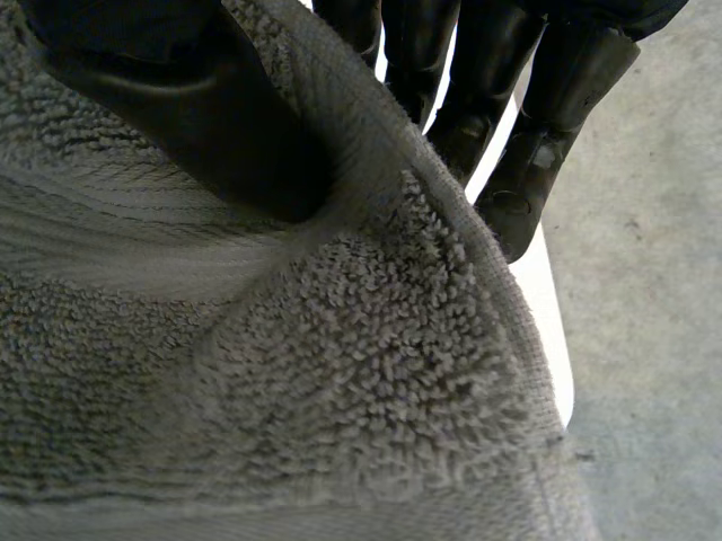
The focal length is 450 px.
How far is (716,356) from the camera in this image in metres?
0.521

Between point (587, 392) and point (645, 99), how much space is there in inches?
15.25

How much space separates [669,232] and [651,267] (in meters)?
0.047

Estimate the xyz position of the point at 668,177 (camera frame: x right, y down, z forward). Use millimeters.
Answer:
(362, -104, 511)

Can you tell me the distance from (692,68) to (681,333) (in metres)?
0.304

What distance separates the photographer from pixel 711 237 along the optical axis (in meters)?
0.499

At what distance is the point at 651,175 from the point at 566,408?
32.2cm

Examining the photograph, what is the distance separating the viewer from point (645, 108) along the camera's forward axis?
511mm

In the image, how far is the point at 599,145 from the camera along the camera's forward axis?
1.797 feet

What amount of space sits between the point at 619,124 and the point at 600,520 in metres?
0.560

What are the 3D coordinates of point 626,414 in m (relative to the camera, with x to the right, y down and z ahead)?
(0.364, 0.199, 0.595)

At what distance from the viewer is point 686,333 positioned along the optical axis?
1.750 feet

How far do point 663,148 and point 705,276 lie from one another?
15.7 cm

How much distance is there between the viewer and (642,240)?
54.1 cm

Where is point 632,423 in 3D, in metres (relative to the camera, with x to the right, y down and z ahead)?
(0.371, 0.211, 0.593)

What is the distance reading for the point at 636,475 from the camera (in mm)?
604

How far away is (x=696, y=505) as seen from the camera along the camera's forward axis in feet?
1.865

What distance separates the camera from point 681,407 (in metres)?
0.554
